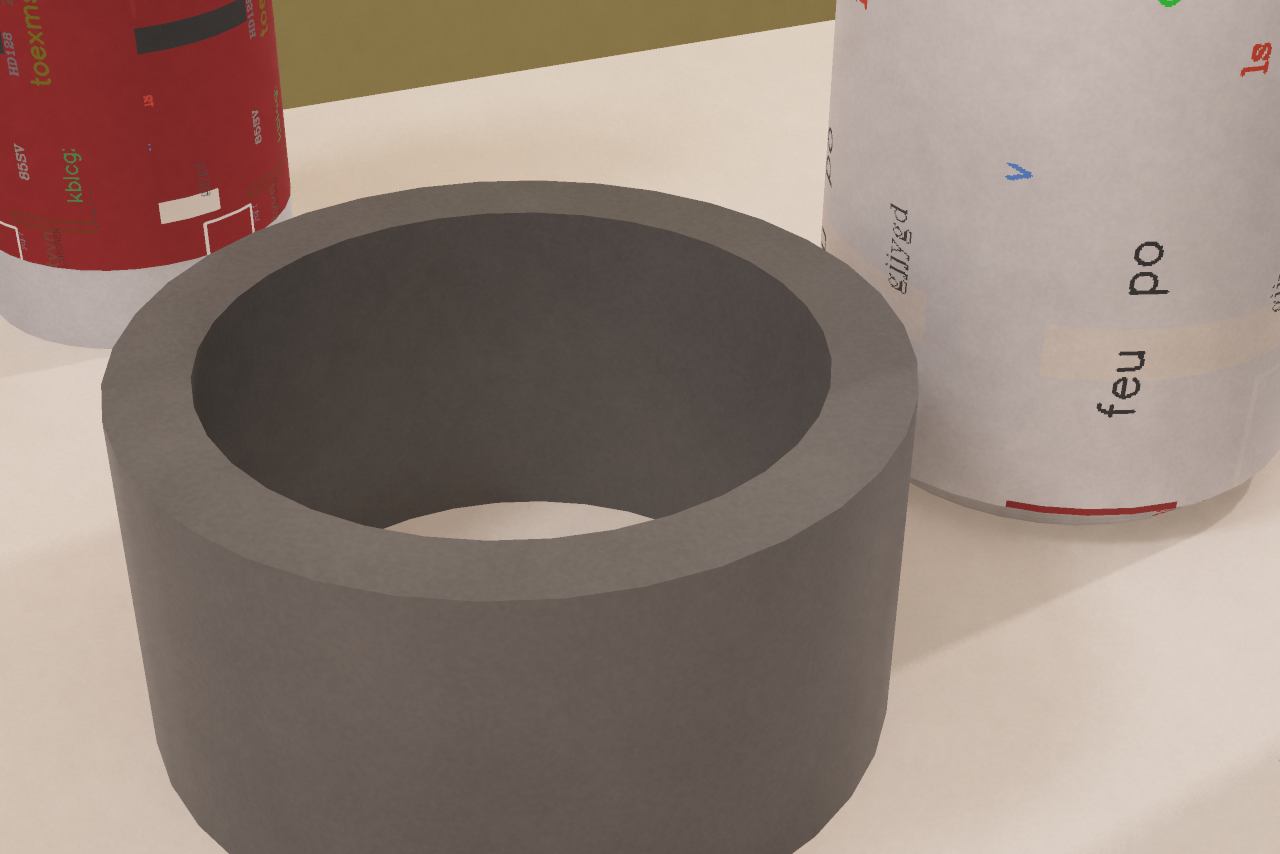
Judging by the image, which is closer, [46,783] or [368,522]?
[46,783]

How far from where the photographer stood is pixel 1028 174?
0.249 meters

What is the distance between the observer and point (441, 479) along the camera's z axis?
11.10 inches

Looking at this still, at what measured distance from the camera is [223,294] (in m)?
0.241

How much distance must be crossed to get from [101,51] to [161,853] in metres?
0.132

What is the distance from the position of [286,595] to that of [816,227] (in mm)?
192

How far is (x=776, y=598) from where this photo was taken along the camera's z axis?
0.661 ft

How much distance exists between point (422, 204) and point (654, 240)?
0.033m

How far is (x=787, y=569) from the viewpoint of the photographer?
7.89 inches

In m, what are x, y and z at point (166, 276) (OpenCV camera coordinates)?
(-0.079, -0.025, 0.319)

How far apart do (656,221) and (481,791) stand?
8.9cm

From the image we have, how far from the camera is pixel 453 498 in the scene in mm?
285

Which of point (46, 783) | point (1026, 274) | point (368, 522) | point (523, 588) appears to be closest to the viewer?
point (523, 588)

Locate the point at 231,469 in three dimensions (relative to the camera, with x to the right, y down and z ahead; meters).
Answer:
(-0.044, 0.005, 0.208)

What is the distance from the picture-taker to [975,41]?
245 mm

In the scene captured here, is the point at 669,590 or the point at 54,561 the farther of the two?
the point at 54,561

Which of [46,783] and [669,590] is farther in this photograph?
[46,783]

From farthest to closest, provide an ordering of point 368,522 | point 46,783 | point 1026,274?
point 368,522 > point 1026,274 > point 46,783

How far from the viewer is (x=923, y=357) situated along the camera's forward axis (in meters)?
0.272

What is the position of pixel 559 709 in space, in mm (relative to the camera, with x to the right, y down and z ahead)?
(-8, 29, 197)

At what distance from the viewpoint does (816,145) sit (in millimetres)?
397

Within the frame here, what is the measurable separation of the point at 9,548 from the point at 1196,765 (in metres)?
0.167
